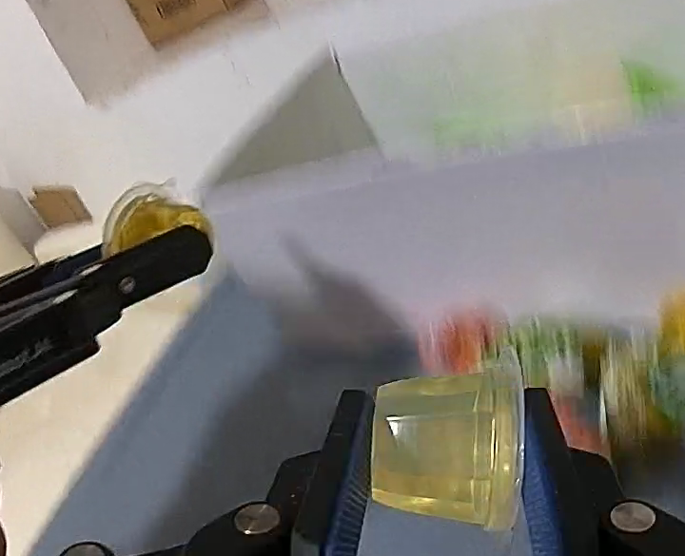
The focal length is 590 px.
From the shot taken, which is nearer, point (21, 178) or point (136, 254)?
point (136, 254)

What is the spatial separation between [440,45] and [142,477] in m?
0.364

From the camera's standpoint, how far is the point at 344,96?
45.3 centimetres

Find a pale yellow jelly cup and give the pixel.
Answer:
(449, 450)

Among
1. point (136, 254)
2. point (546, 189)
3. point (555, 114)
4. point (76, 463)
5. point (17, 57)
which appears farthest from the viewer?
point (17, 57)

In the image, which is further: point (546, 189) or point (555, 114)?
point (555, 114)

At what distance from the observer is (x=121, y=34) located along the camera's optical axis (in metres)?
0.963

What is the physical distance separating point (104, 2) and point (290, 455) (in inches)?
37.32

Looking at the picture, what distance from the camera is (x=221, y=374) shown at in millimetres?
393

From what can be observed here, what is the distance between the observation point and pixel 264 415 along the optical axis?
345 millimetres

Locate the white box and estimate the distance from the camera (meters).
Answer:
[544,218], 0.229 meters

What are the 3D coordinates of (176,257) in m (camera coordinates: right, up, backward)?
(-0.060, 0.007, -0.205)

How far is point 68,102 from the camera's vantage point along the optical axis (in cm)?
95.0

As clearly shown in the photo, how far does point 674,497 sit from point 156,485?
29.3 centimetres

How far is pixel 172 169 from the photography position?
0.933m

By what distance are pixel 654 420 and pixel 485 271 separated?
0.105m

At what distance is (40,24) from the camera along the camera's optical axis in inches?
32.90

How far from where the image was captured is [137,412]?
16.06 inches

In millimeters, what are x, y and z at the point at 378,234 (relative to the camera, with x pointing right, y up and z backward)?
(16, 20, -271)
